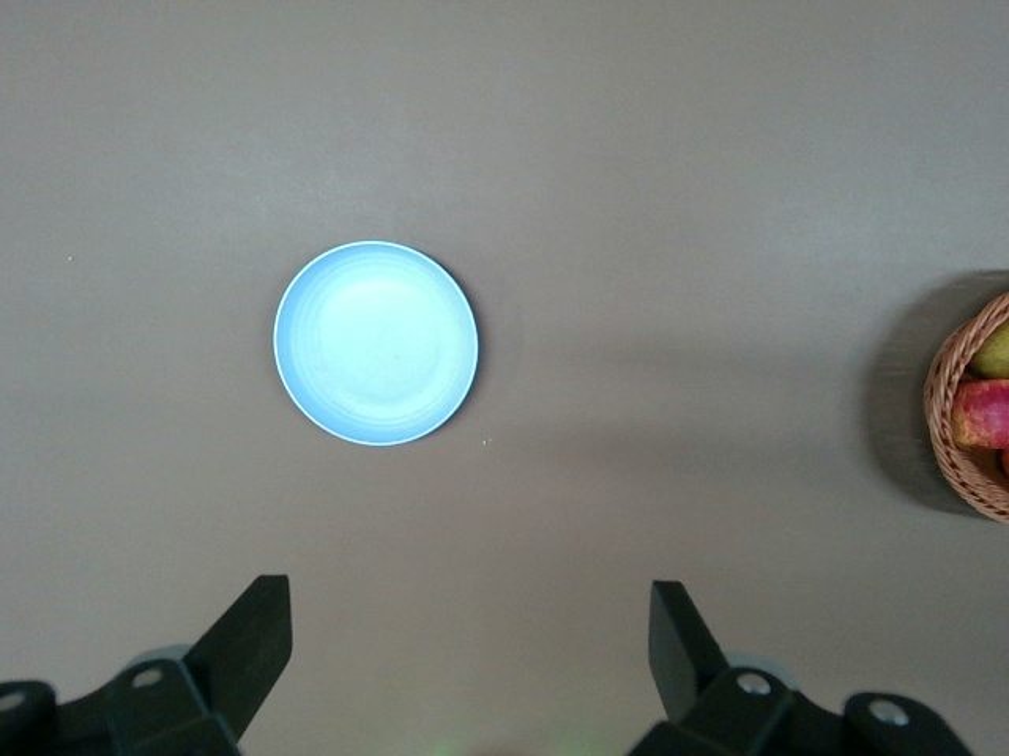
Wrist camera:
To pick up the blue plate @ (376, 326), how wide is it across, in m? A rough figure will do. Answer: 0.20 m
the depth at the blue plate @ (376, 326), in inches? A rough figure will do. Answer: 24 in
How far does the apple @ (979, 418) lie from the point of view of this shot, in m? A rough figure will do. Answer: 0.54 m
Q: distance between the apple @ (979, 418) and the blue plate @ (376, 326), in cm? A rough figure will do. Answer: 56 cm
